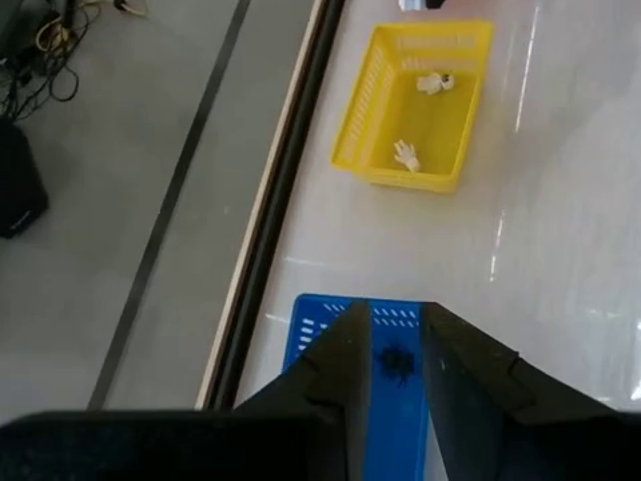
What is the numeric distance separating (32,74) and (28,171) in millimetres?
804

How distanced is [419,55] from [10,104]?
295.3 cm

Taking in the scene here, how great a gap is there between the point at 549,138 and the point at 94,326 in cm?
183.7

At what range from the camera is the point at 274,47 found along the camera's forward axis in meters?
1.86

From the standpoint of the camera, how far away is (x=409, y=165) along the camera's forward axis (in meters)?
0.39

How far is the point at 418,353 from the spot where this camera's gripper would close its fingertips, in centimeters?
25.0

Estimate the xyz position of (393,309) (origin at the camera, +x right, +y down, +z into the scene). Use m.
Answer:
(0.055, 0.051, 0.320)

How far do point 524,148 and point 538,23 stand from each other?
13.3cm

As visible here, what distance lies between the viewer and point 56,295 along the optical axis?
6.326 feet

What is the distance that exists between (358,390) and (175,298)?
1.67 metres

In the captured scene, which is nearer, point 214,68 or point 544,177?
point 544,177

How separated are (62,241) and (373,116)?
79.93 inches

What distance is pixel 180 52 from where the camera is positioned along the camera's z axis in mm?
2132

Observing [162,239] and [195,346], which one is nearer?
[195,346]

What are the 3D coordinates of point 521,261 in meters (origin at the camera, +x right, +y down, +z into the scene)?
(0.162, 0.017, 0.334)

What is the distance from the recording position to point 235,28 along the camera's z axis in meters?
2.02

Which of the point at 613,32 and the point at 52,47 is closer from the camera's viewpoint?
the point at 613,32

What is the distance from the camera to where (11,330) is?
1.98 m

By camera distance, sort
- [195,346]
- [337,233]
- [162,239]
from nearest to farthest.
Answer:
[337,233], [195,346], [162,239]

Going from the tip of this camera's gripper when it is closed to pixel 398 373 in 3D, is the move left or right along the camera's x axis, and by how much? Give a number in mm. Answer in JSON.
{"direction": "right", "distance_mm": 44}

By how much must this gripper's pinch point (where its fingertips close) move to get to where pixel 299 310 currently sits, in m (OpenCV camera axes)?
(-0.035, 0.035, 0.235)

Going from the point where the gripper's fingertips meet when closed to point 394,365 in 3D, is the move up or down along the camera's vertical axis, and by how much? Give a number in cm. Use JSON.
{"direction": "down", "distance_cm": 8.1}

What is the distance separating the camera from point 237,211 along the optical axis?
1.64m

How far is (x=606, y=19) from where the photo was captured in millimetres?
364

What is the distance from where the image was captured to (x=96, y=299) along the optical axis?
1.82 meters

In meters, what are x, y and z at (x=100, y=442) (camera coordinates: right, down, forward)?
(-0.018, 0.017, 0.037)

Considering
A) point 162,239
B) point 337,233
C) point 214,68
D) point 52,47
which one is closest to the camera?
point 337,233
